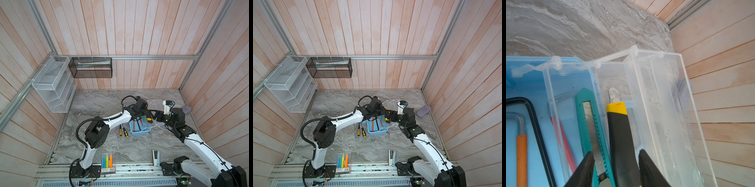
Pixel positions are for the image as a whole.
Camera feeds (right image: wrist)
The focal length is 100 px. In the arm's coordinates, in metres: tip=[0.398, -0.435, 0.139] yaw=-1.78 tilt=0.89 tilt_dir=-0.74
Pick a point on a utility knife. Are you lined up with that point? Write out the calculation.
Utility knife: at (618, 126)
Going straight down, the gripper lands at: (598, 149)
Offset right in the picture ≈ 0.026 m
Offset up in the picture ≈ 0.025 m
Picture right, in the arm's axes = (cos(yaw), sin(yaw)) = (cos(-1.78), sin(-1.78)) = (-0.208, -0.978)
Picture up, in the arm's axes = (-sin(yaw), cos(yaw)) = (0.978, -0.208)
Move = offset right * picture right + offset up * picture up = 0.026 * (-0.208, -0.978) + 0.025 * (0.978, -0.208) = (0.019, -0.031) m
Target = tip + move = (0.398, -0.435) + (0.019, -0.031) = (0.417, -0.466) m
Distance to move = sqrt(0.019^2 + (-0.031)^2) = 0.036 m
Lined up (within 0.02 m)? 0.036 >= 0.02, so no
